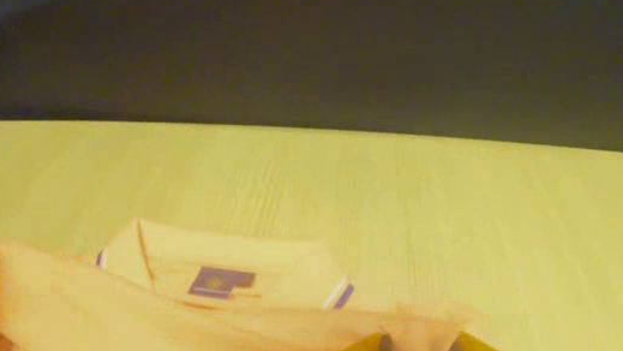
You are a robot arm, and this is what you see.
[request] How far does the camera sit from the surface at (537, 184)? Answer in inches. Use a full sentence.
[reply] The depth of the surface at (537, 184) is 11.5 in.
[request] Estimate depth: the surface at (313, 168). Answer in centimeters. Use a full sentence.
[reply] Measured from the camera, the surface at (313, 168) is 31.6 cm away.
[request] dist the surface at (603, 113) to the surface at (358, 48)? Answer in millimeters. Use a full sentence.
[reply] distance from the surface at (603, 113) to the surface at (358, 48) is roughly 261 mm
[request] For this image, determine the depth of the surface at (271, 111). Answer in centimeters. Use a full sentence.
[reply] The surface at (271, 111) appears at a camera distance of 35.6 cm.
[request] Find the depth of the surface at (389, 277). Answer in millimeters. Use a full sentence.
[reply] Looking through the camera, the surface at (389, 277) is about 231 mm away.
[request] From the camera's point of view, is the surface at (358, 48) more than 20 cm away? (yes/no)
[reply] yes
